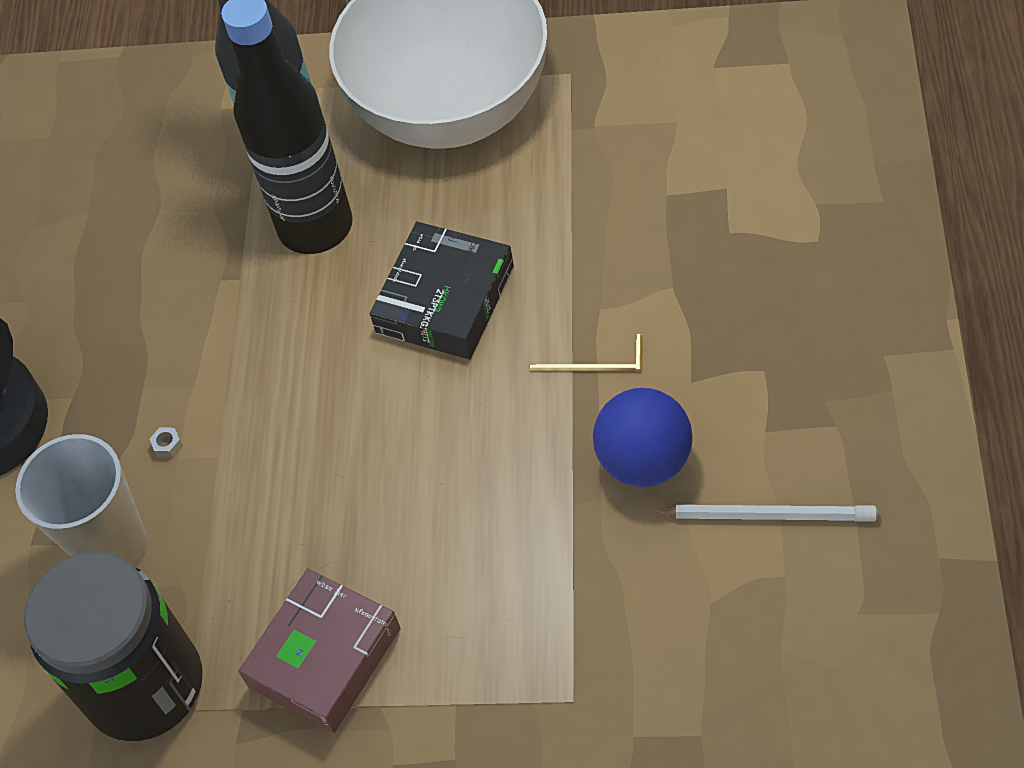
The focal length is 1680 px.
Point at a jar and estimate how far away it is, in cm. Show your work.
Position in the image: (113, 646)
Opposite edges: (60, 687), (166, 605)
Size in the image = sqrt((166 - 60)**2 + (687 - 605)**2) = 134 px
True size ~ 7.8 cm
Distance from the camera = focal length * true size / size in the image = 1680 * 7.8 / 134 = 97.8 cm
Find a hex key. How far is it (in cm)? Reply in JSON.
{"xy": [598, 367], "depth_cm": 119.8}
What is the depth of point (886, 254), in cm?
123.0
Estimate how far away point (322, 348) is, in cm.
123.5
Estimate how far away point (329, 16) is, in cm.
261.6
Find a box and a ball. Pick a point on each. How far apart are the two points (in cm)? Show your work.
Box: pixel (320, 650), depth ~ 107.7 cm
Ball: pixel (642, 437), depth ~ 109.8 cm
Gap in the image plane ~ 24.9 cm
Depth gap = 109.8 - 107.7 = 2.1 cm
Straight-line distance = sqrt(gap in the image plane**2 + depth gap**2) = sqrt(24.9**2 + 2.1**2) = 25.0 cm
